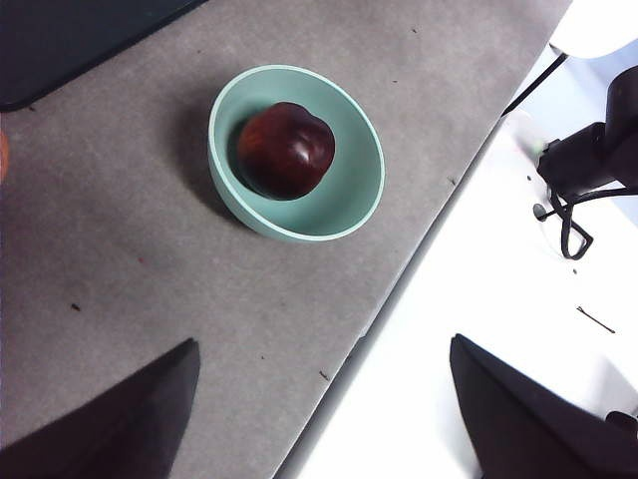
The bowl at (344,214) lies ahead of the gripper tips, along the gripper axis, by 0.193 m.
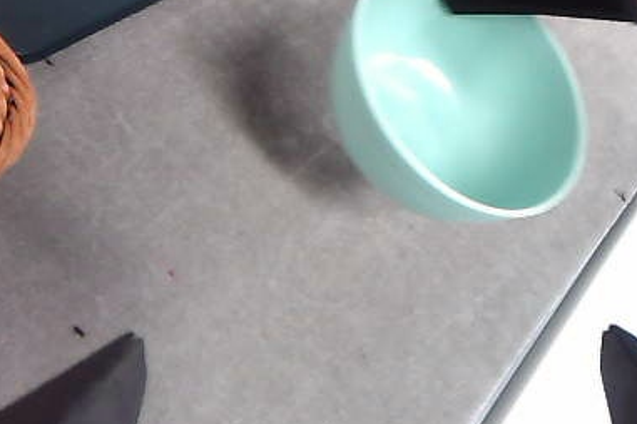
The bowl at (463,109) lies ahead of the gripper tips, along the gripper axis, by 0.263 m.
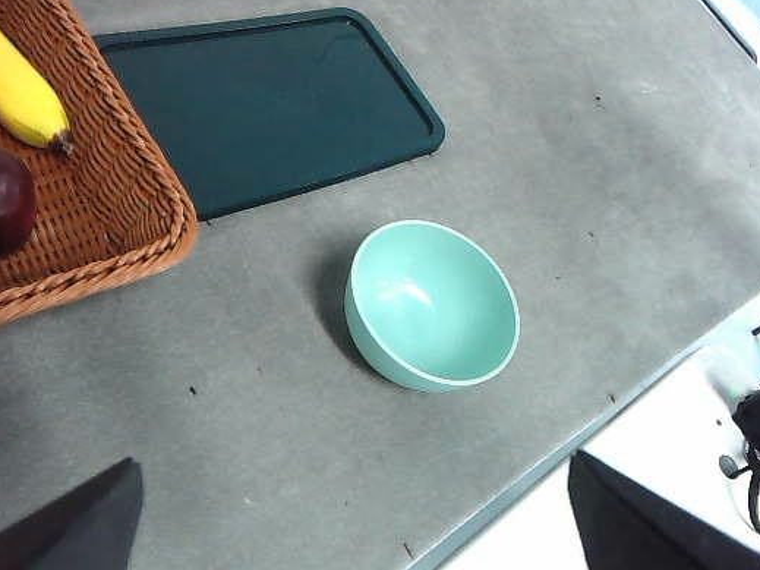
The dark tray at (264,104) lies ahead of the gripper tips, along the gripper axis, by 0.439 m.
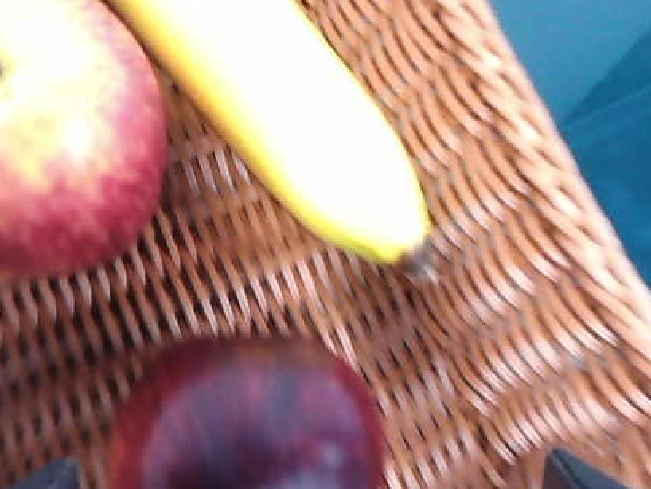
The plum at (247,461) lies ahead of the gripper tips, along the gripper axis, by 0.018 m.
